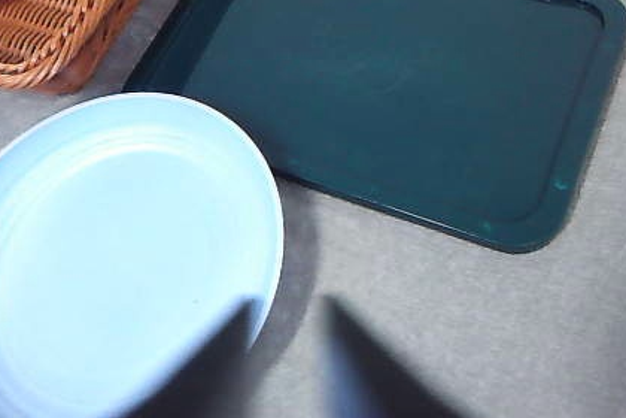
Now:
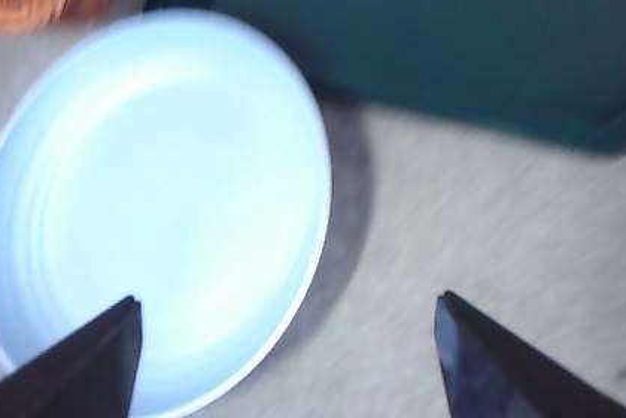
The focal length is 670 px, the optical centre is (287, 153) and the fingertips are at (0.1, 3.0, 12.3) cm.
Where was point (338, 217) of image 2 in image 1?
[284, 287]
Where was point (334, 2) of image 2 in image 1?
[295, 101]
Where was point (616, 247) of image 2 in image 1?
[518, 328]
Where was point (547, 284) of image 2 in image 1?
[459, 357]
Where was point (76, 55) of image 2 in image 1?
[54, 122]
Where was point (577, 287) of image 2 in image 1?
[484, 361]
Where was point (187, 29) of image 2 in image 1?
[164, 106]
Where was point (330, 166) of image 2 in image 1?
[282, 238]
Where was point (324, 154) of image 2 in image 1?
[278, 226]
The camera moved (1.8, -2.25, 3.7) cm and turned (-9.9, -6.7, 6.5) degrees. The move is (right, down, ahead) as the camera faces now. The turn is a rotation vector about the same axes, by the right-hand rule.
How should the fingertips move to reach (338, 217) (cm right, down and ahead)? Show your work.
Match in image 1: (284, 287)
Lens distortion: small
With the camera's turn undone = (284, 287) rotated by (9.9, 6.7, -6.5) degrees = (371, 165)
Shift in y = 165 - 217 = -52 px
Pixels from centre = 165 - 153 = 12 px
Depth = (focal length * move down - pixels from centre * move ahead) / shift = (670 * (-2.25) - 12 * 3.7) / (-52) = (-1507.5 - 44.4) / (-52) = -1551.9 / (-52) = 29.8 cm
Right of the camera = (x - centre x) * depth / focal length = (338 - 287) * 29.8 / 670 = 2.3 cm
Down from the camera = (y - centre y) * depth / focal length = (217 - 153) * 29.8 / 670 = 2.8 cm
From the fingertips = (right, down, depth) - fingertips = (2.3, 2.8, 29.8) - (0.1, 3.0, 12.3) = (2.2, -0.2, 17.5) cm
If I closed now, would that point be between the fingertips? no
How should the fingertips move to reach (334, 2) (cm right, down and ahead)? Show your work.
Match in image 1: (295, 101)
Lens distortion: small
With the camera's turn undone = (295, 101) rotated by (9.9, 6.7, -6.5) degrees = (362, -24)
Shift in x = 362 - 334 = 28 px
Pixels from centre = 362 - 287 = 75 px
Depth = (focal length * move right - pixels from centre * move ahead) / shift = (670 * 1.8 - 75 * 3.7) / 28 = (1206 - 277.5) / 28 = 928.5 / 28 = 33.2 cm
Right of the camera = (x - centre x) * depth / focal length = (334 - 287) * 33.2 / 670 = 2.3 cm
Down from the camera = (y - centre y) * depth / focal length = (2 - 153) * 33.2 / 670 = -7.5 cm
From the fingertips = (right, down, depth) - fingertips = (2.3, -7.5, 33.2) - (0.1, 3.0, 12.3) = (2.2, -10.5, 20.9) cm
If I closed now, would that point be between the fingertips? no
